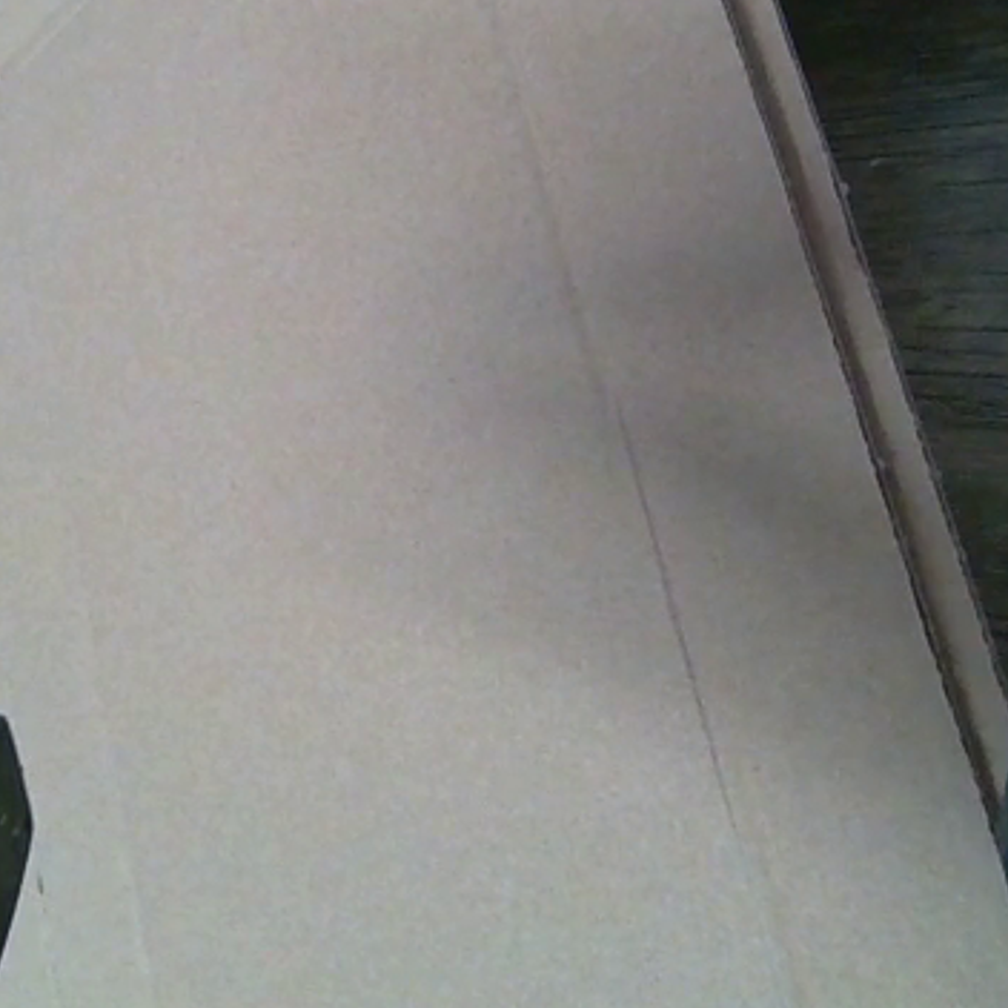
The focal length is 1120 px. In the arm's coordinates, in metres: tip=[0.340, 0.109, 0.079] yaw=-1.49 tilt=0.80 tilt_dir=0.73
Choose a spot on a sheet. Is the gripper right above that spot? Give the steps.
Sheet: at (302, 408)
Where the gripper would land: (710, 723)
Gap right in the picture ≈ -0.067 m
Gap up in the picture ≈ 0.043 m
Picture right, in the arm's axes = (cos(yaw), sin(yaw)) = (cos(-1.49), sin(-1.49)) = (0.081, -0.997)
Picture up, in the arm's axes = (-sin(yaw), cos(yaw)) = (0.997, 0.081)
Move = gap right × picture right + gap up × picture up = -0.067 × (0.081, -0.997) + 0.043 × (0.997, 0.081) = (0.037, 0.070) m
Goal = tip + move = (0.340, 0.109) + (0.037, 0.070) = (0.377, 0.179) m
Distance to move = √(0.037² + 0.070²) = 0.079 m
Lined up (within 0.02 m)? 0.079 ≥ 0.02, so no
